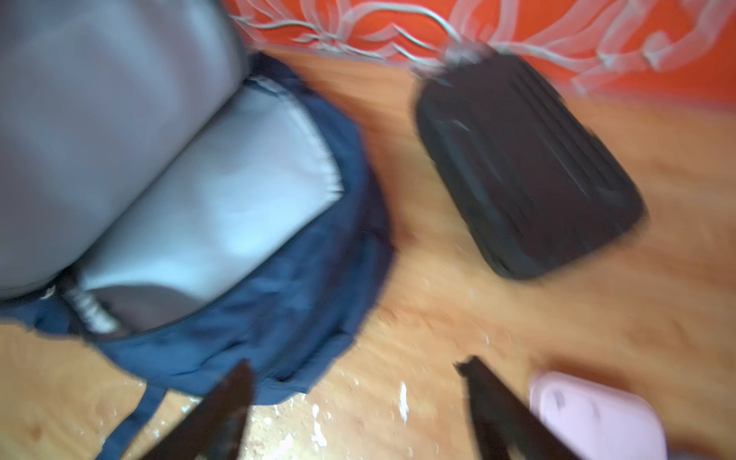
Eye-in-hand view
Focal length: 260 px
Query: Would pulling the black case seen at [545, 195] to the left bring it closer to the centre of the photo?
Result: Yes
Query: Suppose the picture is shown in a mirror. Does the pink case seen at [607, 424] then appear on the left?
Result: Yes
